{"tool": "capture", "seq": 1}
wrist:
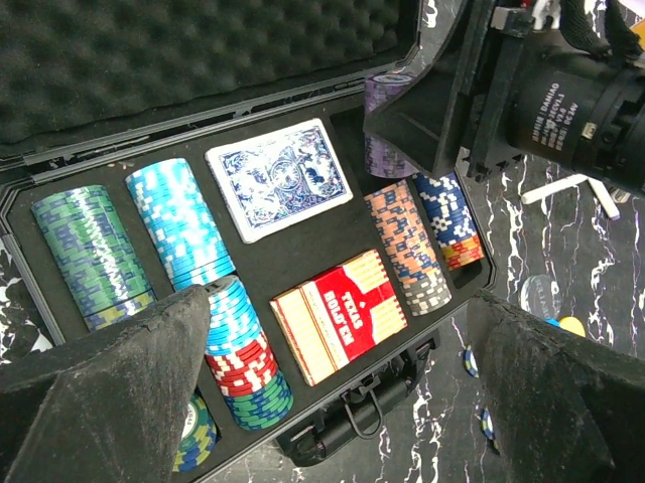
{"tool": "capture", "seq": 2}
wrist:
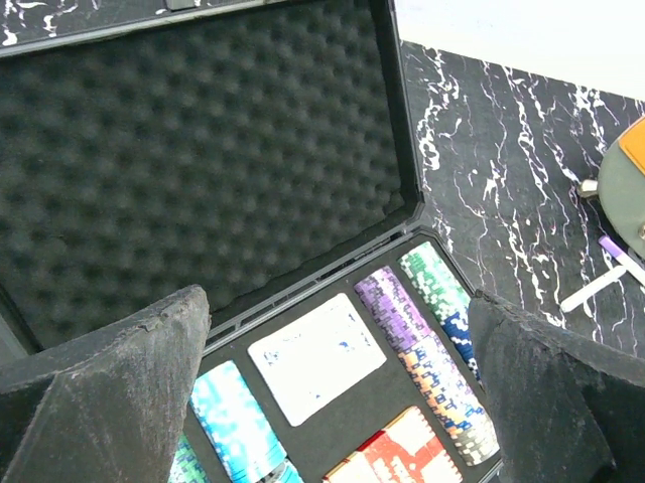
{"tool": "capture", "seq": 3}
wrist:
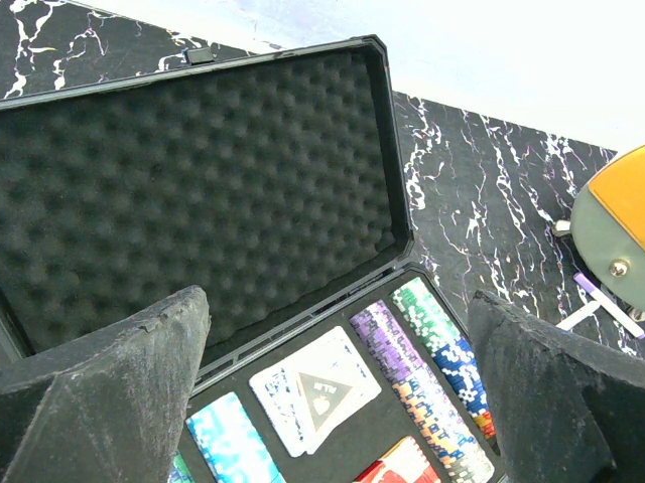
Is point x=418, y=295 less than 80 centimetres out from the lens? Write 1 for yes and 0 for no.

1

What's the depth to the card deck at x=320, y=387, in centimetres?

about 34.5 centimetres

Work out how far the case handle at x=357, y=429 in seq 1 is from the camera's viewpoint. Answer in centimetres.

about 34.2 centimetres

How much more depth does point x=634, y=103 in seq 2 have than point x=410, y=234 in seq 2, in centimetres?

about 28.2 centimetres

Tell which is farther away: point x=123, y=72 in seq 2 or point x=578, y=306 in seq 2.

point x=578, y=306 in seq 2

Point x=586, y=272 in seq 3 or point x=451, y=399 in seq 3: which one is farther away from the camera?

point x=586, y=272 in seq 3

